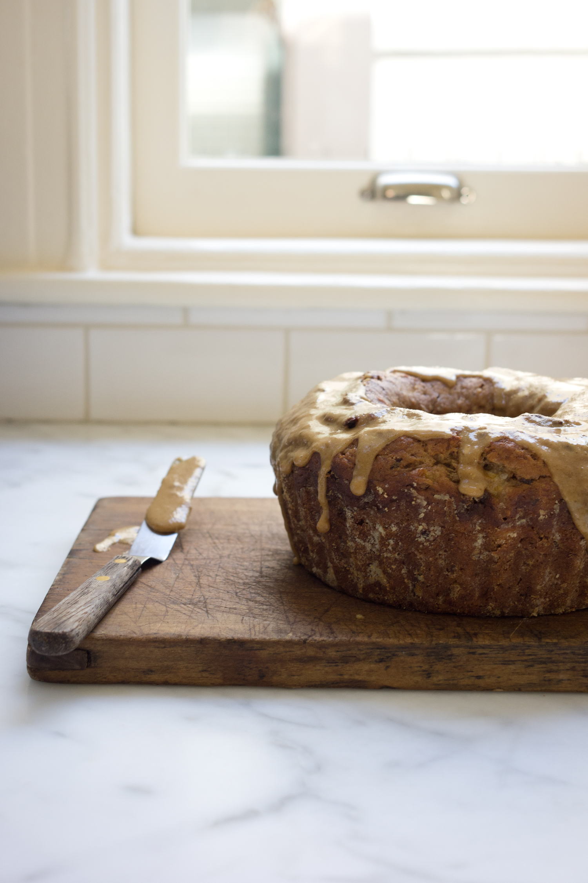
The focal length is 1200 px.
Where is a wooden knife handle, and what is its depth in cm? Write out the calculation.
Position in the image: (83, 608)
Edge pixels: (36, 651), (139, 558)
Apparent span = √((139 − 36)² + (651 − 558)²) = 139 px
Actual span ≈ 8.3 cm
Depth = focal length × actual span / apparent span = 1200 × 8.3 / 139 = 71.7 cm
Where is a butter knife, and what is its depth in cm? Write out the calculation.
Position in the image: (122, 566)
Edge pixels: (44, 654), (204, 462)
Apparent span = √((204 − 44)² + (654 − 462)²) = 250 px
Actual span ≈ 16.0 cm
Depth = focal length × actual span / apparent span = 1200 × 16.0 / 250 = 76.8 cm
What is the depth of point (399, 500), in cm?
75.3
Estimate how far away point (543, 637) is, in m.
0.731
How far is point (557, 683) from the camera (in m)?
0.722
